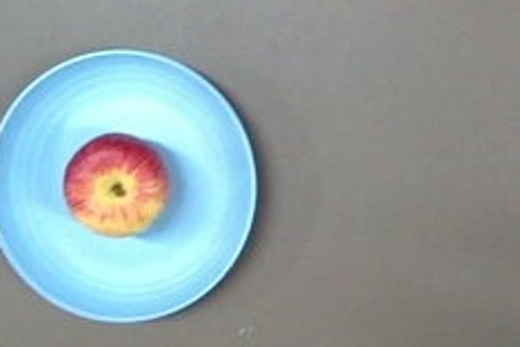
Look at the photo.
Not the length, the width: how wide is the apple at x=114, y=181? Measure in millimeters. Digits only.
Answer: 69
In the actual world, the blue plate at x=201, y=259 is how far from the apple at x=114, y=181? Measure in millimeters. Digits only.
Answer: 97
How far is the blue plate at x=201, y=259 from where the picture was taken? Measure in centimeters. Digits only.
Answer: 63.6
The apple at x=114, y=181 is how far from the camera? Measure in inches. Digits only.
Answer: 22.8
